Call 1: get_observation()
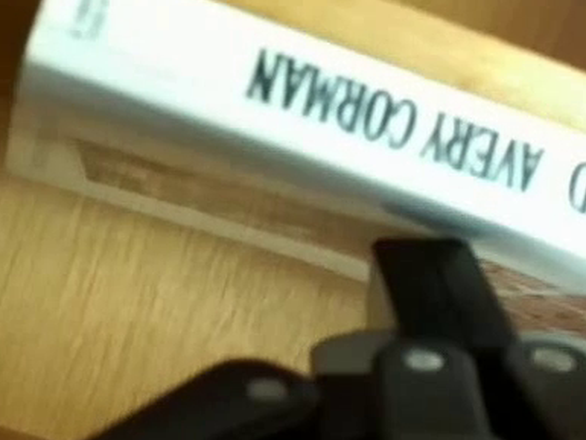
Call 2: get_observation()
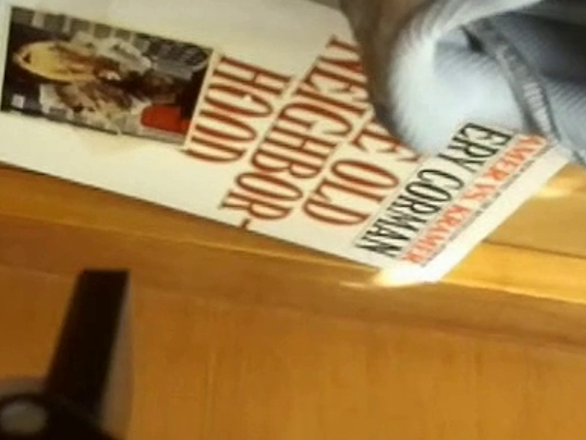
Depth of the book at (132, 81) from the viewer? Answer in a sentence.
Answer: The z-distance from the camera to the book at (132, 81) is 0.319 m.
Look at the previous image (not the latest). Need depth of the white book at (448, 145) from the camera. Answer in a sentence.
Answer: The distance from the camera to the white book at (448, 145) comes out to 0.151 m.
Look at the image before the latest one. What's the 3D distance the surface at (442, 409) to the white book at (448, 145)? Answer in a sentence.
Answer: In the real scene, the surface at (442, 409) and the white book at (448, 145) are separated by 0.044 m, point to point.
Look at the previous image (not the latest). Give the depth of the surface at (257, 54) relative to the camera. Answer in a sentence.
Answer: The image puts the surface at (257, 54) at a depth of 0.144 m.
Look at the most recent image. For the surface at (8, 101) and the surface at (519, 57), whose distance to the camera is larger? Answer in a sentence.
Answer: From the camera's viewpoint, the farther of the surface at (8, 101) and the surface at (519, 57) is the surface at (8, 101).
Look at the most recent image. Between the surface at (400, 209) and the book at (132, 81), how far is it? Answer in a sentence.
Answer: The surface at (400, 209) lies at a distance from the book at (132, 81) of about 0.099 m.
